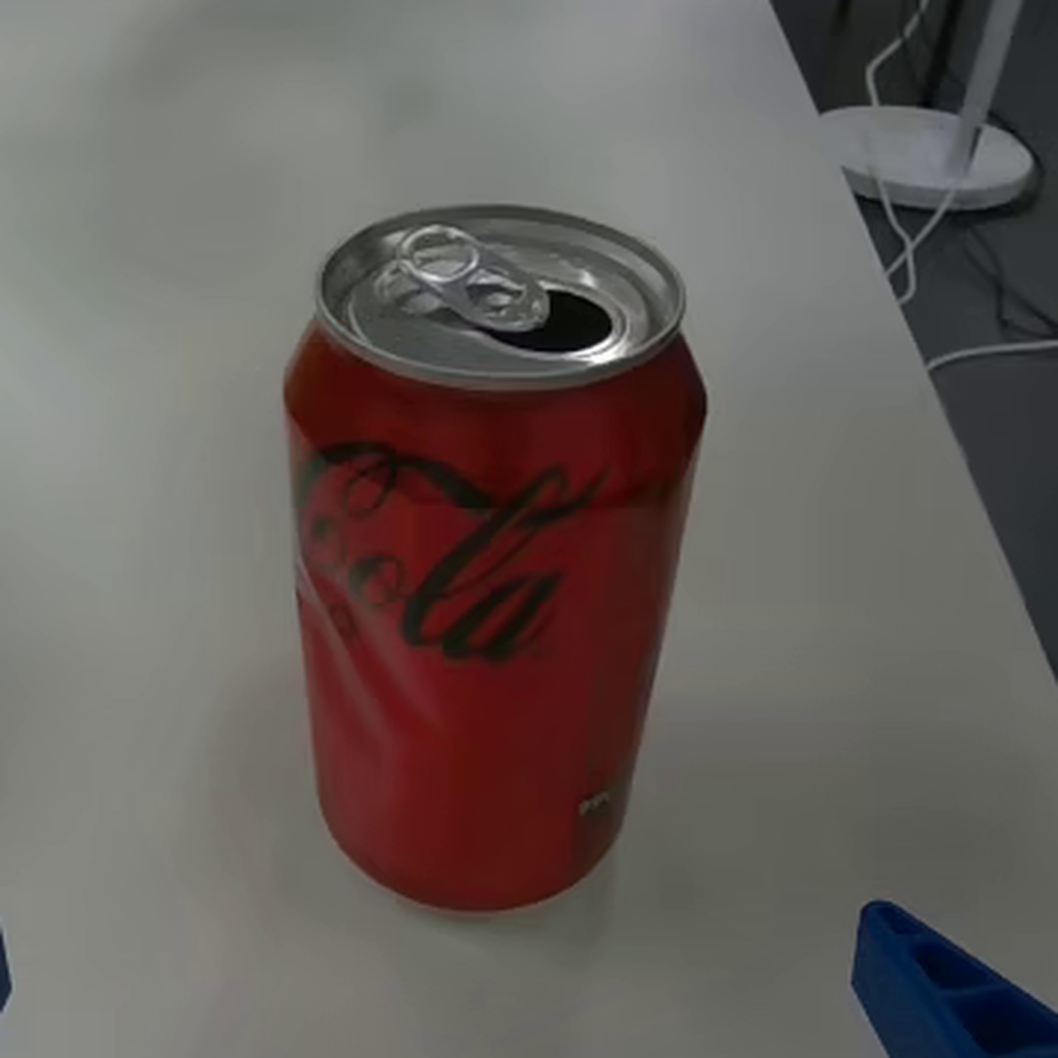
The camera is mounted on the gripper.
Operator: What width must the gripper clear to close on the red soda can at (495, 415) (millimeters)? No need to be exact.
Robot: About 62mm.
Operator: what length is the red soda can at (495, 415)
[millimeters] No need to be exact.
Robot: It comes to about 131mm.
